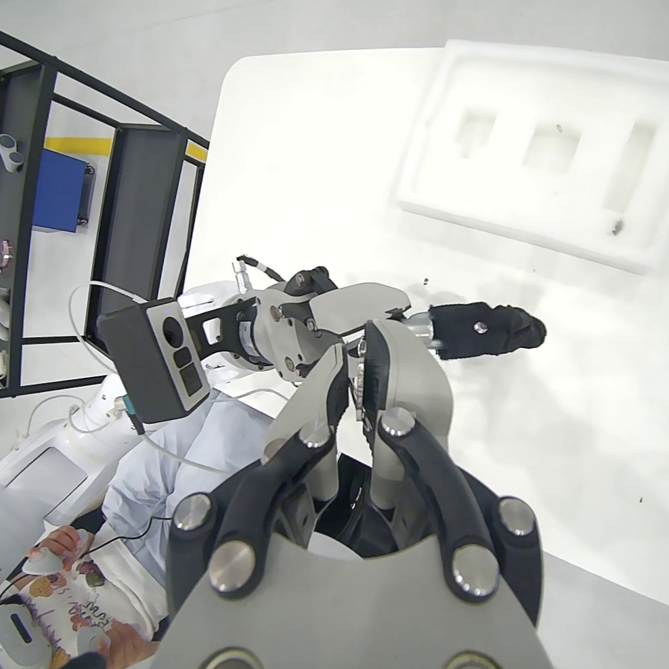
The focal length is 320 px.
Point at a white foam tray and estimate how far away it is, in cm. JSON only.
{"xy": [573, 152], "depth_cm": 34.5}
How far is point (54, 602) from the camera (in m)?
0.586
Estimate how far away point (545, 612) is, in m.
0.954
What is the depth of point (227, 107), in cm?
57.8
